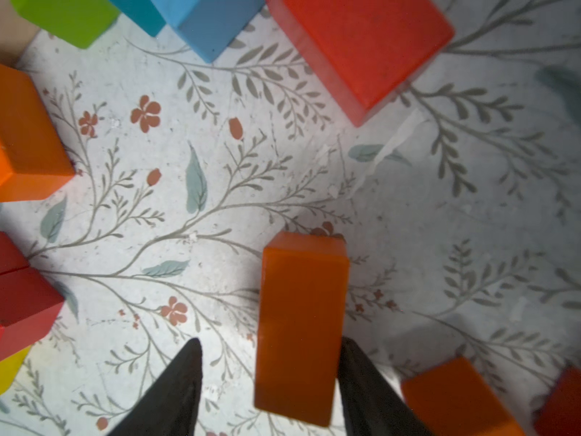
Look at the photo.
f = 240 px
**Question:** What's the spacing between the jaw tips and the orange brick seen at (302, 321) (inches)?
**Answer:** 0.9

